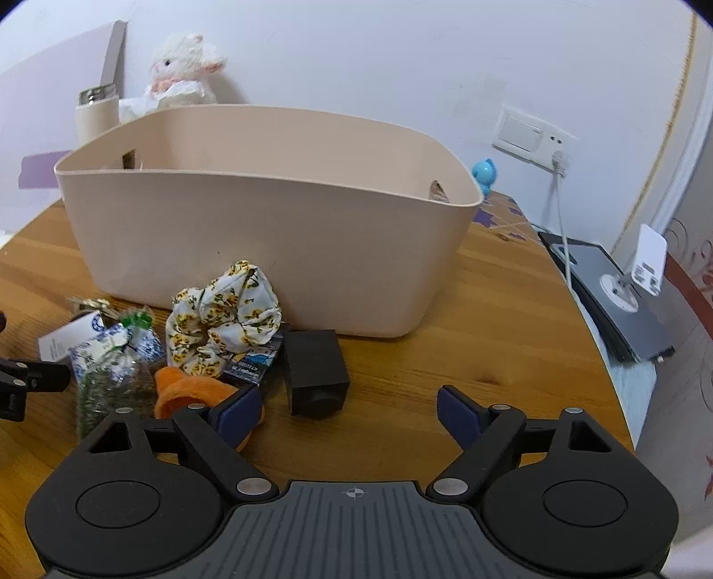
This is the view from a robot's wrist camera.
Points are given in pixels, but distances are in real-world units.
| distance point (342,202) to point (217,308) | 9 centimetres |
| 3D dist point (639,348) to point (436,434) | 45 centimetres |
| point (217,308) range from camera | 17 centimetres |
